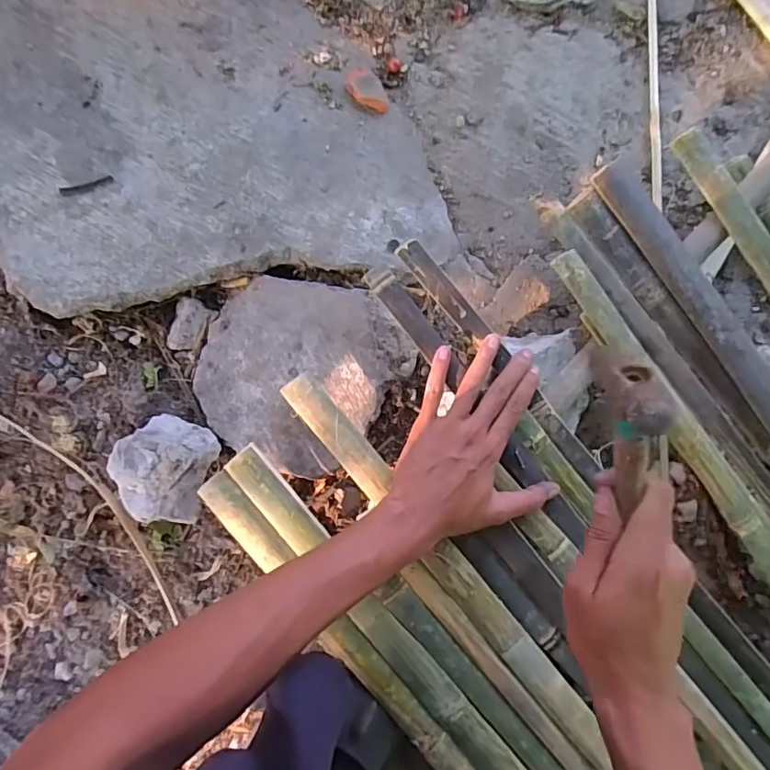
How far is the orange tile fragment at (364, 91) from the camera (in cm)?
56.4
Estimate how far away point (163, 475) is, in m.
0.480
